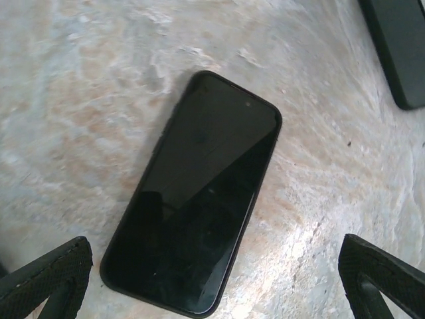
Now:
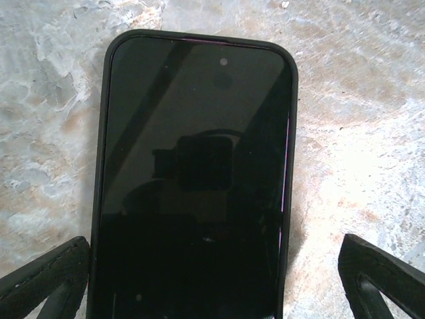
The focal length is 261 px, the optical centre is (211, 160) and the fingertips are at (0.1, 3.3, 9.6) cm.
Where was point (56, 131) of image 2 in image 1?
[144, 103]
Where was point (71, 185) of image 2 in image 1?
[141, 135]
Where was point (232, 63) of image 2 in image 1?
[251, 107]
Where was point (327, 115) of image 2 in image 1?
[290, 154]
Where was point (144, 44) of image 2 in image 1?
[212, 80]
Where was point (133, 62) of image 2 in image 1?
[203, 86]
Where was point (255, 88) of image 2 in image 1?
[259, 124]
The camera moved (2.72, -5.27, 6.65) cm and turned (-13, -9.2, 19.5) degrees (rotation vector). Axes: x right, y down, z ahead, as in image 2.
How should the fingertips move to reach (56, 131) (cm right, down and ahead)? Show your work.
Same point in image 1: (144, 103)
Lens distortion: small
Corrected for the turn = (144, 103) rotated by (13, 9.2, -19.5) degrees = (158, 61)
Parallax in x = 158 - 56 = 102 px
Pixels from centre = 158 - 211 = -53 px
Depth = (focal length * move right - pixels from centre * move ahead) / parallax = (261 * 2.72 - (-53) * 6.65) / 102 = (709.92 - (-352.45)) / 102 = 1062.37 / 102 = 10.4 cm
Right of the camera = (x - centre x) * depth / focal length = (56 - 211) * 10.4 / 261 = -6.2 cm
Down from the camera = (y - centre y) * depth / focal length = (131 - 160) * 10.4 / 261 = -1.2 cm
Offset = (right, down, depth) - fingertips = (-6.2, -1.2, 10.4) - (0.1, 3.3, 9.6) = (-6.3, -4.5, 0.8) cm
Is that point where the fingertips would close? no
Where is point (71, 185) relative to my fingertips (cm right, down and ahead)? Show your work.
Same point in image 1: (141, 135)
Lens distortion: small
Corrected for the turn = (141, 135) rotated by (13, 9.2, -19.5) degrees = (168, 94)
Parallax in x = 168 - 71 = 97 px
Pixels from centre = 168 - 211 = -43 px
Depth = (focal length * move right - pixels from centre * move ahead) / parallax = (261 * 2.72 - (-43) * 6.65) / 97 = (709.92 - (-285.95)) / 97 = 995.87 / 97 = 10.3 cm
Right of the camera = (x - centre x) * depth / focal length = (71 - 211) * 10.3 / 261 = -5.5 cm
Down from the camera = (y - centre y) * depth / focal length = (185 - 160) * 10.3 / 261 = 1.0 cm
Offset = (right, down, depth) - fingertips = (-5.5, 1.0, 10.3) - (0.1, 3.3, 9.6) = (-5.6, -2.3, 0.7) cm
Is that point where the fingertips would close? no
